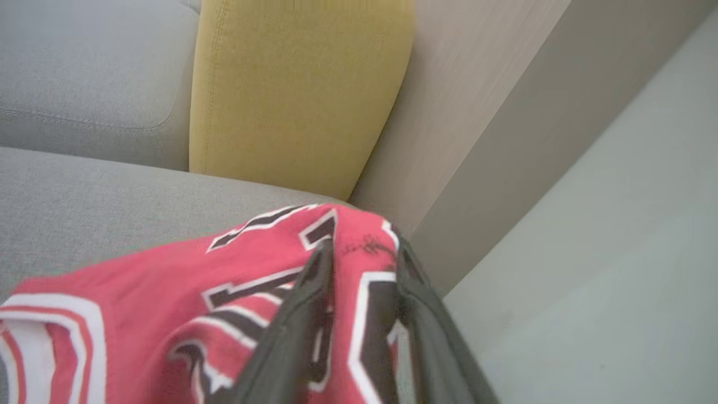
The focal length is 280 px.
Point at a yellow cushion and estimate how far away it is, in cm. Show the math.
Location: (297, 90)
Endpoints: (192, 85), (395, 101)
Size in the image = √((395 - 192)² + (101 - 85)²) = 204 px
Actual size ≈ 30.8 cm
Depth = focal length × actual size / size in the image = 280 × 30.8 / 204 = 42.3 cm
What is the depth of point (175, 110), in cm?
52.1
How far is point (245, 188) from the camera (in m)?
0.384
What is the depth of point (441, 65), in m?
0.400
